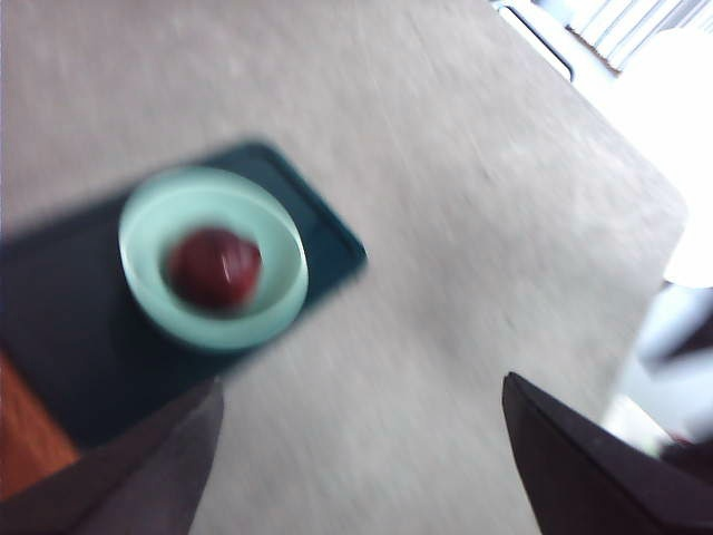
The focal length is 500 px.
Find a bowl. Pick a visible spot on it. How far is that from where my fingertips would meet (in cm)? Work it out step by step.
Where the fingertips would meet: at (369, 389), depth ≈ 12.3 cm
Bowl: at (152, 236), depth ≈ 35.5 cm
Ahead = object depth − fingertip depth = 35.5 − 12.3 = 23.2 cm
Right of the fingertips ≈ -15.0 cm
Down from the fingertips ≈ -5.2 cm
Straight-line distance = √(ahead² + right² + down²) = √(23.2² + (-15.0)² + (-5.2)²) = 28.1 cm
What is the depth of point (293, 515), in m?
0.336
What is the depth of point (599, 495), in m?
0.080
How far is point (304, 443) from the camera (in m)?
0.362
